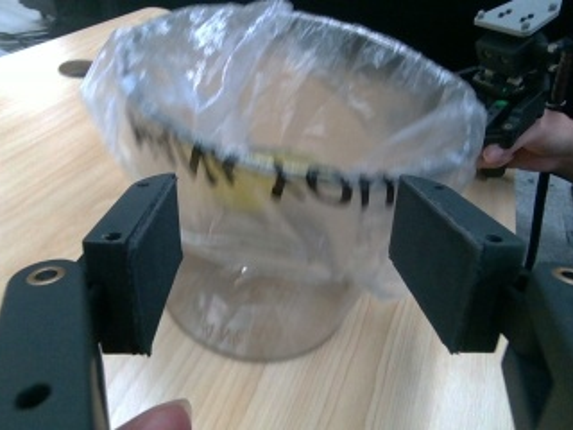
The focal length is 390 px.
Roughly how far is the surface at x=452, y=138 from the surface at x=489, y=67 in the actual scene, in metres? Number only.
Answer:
0.229
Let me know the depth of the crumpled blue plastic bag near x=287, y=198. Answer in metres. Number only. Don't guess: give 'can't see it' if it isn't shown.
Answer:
can't see it
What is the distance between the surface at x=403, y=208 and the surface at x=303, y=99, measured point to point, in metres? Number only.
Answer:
0.156
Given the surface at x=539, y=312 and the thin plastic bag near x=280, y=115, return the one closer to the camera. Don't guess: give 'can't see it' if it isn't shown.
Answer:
surface at x=539, y=312
